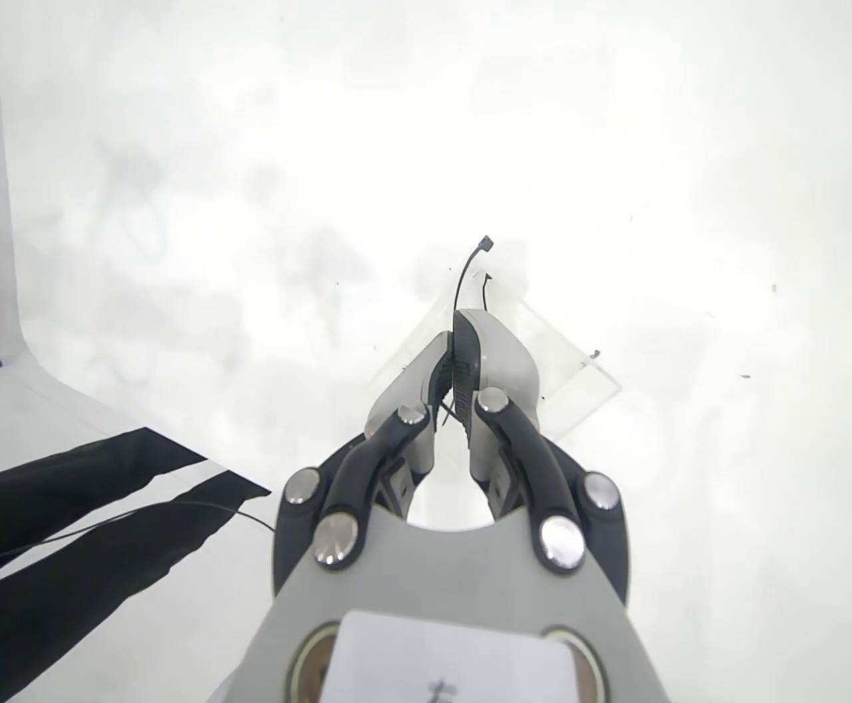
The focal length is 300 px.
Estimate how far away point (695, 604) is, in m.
0.191
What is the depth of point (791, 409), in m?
0.158
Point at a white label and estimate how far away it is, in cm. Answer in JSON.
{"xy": [386, 658], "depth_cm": 4.5}
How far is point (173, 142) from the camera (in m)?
0.206
